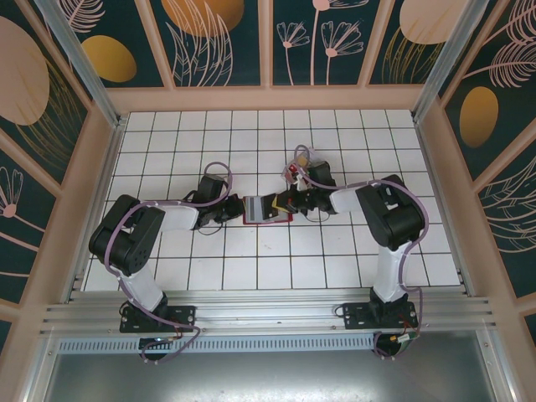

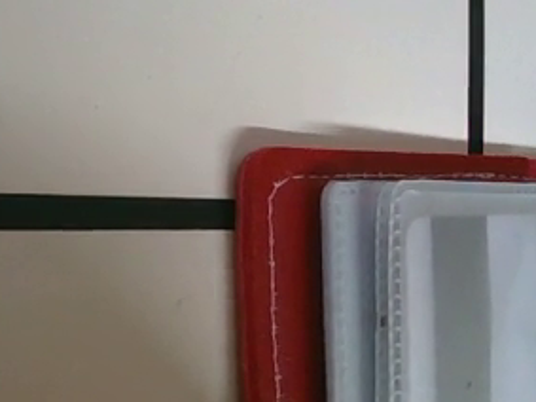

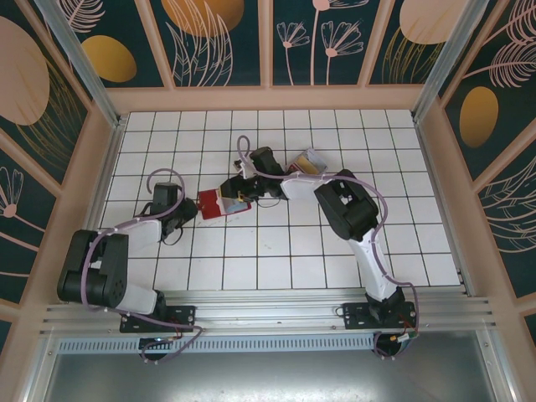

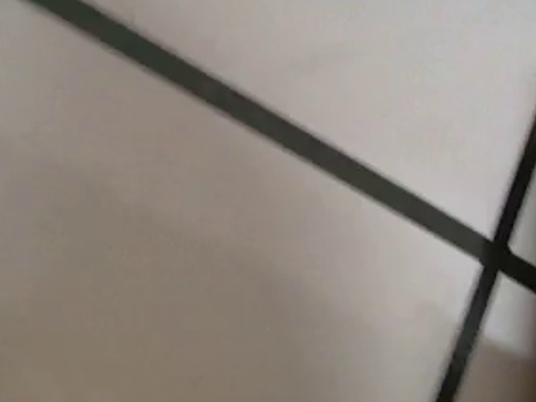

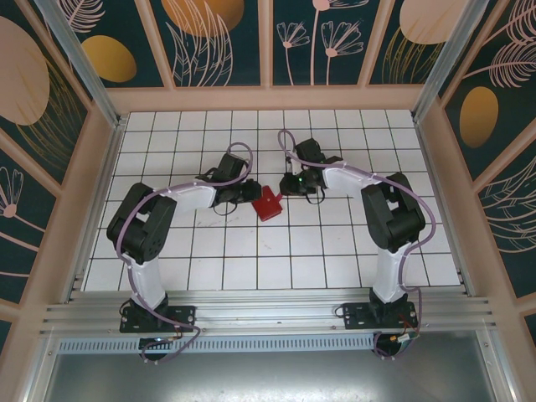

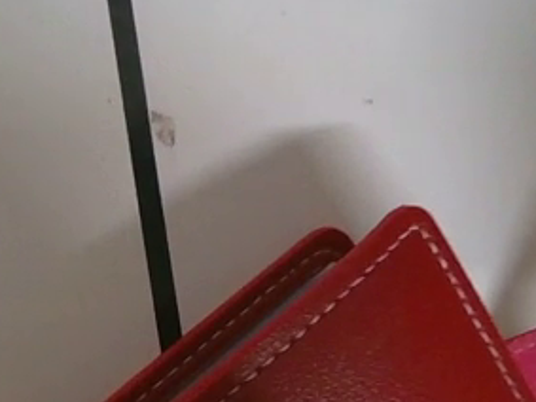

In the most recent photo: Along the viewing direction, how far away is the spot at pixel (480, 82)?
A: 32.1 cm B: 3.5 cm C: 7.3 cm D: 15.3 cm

D

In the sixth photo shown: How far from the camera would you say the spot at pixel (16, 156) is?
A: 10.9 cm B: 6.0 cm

A

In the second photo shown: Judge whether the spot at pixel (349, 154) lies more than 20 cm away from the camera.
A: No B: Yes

A

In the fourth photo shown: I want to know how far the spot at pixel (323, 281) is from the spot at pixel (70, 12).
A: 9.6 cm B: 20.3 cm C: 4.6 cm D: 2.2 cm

C

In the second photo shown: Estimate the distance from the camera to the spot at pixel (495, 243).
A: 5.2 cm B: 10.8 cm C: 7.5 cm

B

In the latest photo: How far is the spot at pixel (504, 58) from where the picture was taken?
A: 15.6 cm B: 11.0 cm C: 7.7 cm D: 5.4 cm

A

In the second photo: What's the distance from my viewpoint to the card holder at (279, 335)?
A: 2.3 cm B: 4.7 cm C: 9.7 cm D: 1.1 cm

C

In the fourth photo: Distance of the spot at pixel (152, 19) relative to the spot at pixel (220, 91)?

1.2 cm

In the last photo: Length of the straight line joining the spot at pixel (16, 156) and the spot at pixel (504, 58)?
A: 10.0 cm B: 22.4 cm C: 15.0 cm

A

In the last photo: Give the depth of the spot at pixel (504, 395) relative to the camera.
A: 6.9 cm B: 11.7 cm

B

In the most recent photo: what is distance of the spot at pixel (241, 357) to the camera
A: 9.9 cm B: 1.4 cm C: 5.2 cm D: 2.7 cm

A

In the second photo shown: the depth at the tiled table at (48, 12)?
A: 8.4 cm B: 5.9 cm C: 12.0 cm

A

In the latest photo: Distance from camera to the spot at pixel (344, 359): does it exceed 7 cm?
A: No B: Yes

B

